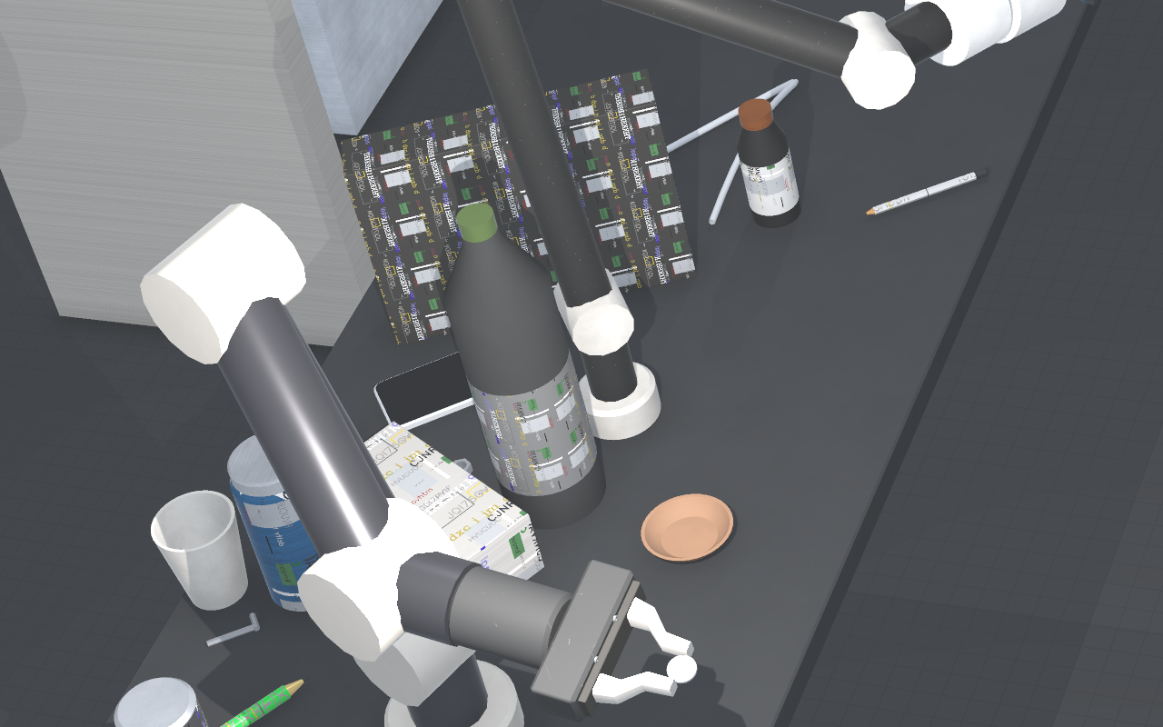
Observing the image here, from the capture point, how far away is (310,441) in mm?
2478

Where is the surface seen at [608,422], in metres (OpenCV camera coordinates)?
(0.023, 0.050, 2.944)

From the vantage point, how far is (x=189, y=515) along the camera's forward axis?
2908 millimetres

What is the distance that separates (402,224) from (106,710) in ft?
3.557

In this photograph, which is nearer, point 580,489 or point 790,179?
point 580,489

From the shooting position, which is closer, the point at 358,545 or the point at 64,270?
the point at 358,545

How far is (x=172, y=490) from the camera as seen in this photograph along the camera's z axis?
13.646ft

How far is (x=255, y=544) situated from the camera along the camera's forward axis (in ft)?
9.315

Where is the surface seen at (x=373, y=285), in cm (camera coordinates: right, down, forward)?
(-19.3, -7.2, 318.8)

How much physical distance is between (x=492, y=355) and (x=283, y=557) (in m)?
0.249

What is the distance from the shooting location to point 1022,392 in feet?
13.066

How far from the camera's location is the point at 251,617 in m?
2.884

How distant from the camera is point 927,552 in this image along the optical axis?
3.822 m

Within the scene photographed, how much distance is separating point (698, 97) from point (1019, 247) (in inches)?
38.38

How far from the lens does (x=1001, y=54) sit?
3255 mm

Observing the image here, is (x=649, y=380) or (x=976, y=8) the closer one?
(x=976, y=8)

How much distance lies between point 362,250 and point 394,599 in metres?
1.771
